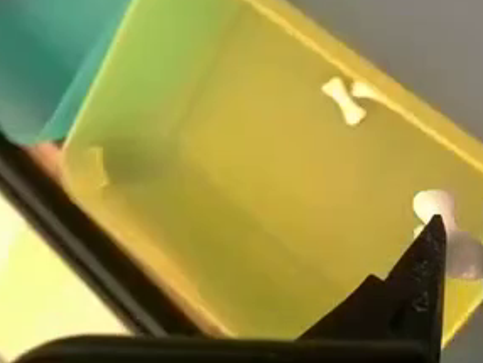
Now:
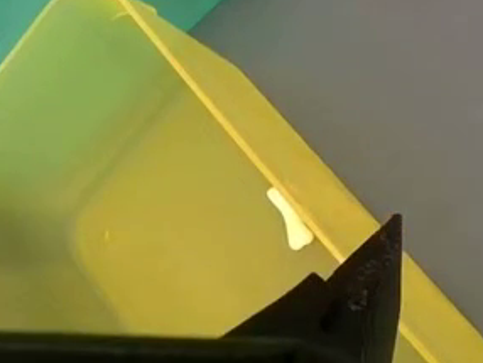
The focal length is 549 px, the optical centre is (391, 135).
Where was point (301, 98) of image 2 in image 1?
[336, 12]
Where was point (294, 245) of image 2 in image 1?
[351, 122]
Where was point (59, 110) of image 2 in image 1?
[161, 54]
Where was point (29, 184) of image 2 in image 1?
[146, 115]
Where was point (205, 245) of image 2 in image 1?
[285, 136]
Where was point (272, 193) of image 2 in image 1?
[327, 87]
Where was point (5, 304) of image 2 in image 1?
[154, 202]
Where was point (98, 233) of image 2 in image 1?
[201, 144]
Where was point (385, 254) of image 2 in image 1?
on the gripper
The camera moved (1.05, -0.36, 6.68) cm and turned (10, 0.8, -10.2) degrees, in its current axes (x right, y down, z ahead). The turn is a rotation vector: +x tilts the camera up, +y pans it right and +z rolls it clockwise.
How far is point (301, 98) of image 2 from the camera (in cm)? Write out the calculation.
In image 1: (336, 12)
Lens distortion: small
Corrected for the turn = (336, 12) rotated by (-10, -0.8, 10.2) degrees = (343, 101)
Disparity in x = 343 − 301 = 42 px
Pixels from centre = 343 − 391 = -48 px
Depth = (focal length × move right − pixels from centre × move ahead) / disparity = (549 × 1.05 − (-48) × 6.68) / 42 = (576.45 − (-320.64)) / 42 = 897.09 / 42 = 21.4 cm
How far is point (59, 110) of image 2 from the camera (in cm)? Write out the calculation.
In image 1: (161, 54)
Lens distortion: small
Corrected for the turn = (161, 54) rotated by (-10, -0.8, 10.2) degrees = (165, 110)
Disparity in x = 165 − 59 = 106 px
Pixels from centre = 165 − 391 = -226 px
Depth = (focal length × move right − pixels from centre × move ahead) / disparity = (549 × 1.05 − (-226) × 6.68) / 106 = (576.45 − (-1509.68)) / 106 = 2086.13 / 106 = 19.7 cm
